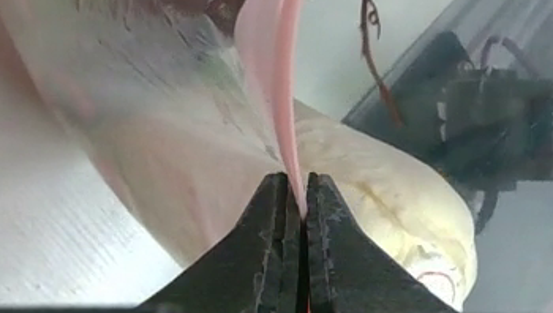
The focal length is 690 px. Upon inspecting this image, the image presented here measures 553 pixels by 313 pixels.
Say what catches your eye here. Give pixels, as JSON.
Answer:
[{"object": "pink zipper", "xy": [266, 2]}, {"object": "white cabbage", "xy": [394, 193]}]

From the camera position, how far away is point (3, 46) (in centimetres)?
40.7

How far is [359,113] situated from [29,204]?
0.256m

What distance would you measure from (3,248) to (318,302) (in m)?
0.369

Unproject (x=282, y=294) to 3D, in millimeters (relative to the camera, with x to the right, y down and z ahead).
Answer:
(1, 16, 83)

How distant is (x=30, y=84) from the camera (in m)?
0.417

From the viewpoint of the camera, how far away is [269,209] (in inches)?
4.59

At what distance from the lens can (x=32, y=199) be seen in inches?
16.49

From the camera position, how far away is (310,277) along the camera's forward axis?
0.291 feet

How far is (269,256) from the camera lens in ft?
0.317

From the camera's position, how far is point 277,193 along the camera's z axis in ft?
0.415

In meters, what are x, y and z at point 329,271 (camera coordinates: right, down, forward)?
(0.007, 0.015, 0.091)

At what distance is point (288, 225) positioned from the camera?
0.112 m
